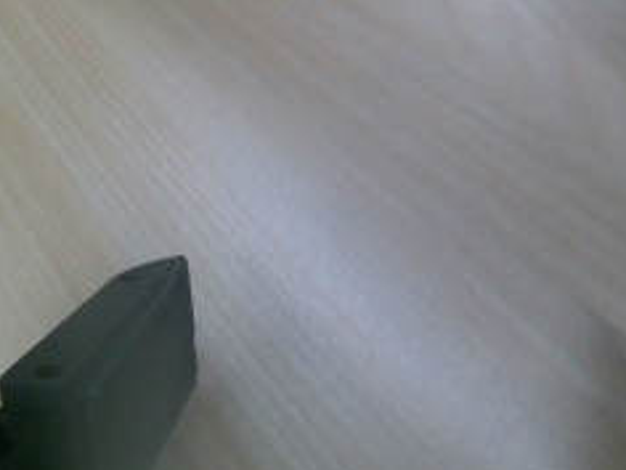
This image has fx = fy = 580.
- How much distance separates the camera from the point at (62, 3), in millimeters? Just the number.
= 168
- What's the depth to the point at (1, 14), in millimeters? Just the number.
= 168
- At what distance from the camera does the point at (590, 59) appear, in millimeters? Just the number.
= 141
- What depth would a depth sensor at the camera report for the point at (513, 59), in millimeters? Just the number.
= 143
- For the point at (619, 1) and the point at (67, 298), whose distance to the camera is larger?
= point at (619, 1)
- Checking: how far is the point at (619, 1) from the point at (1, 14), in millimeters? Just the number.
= 169
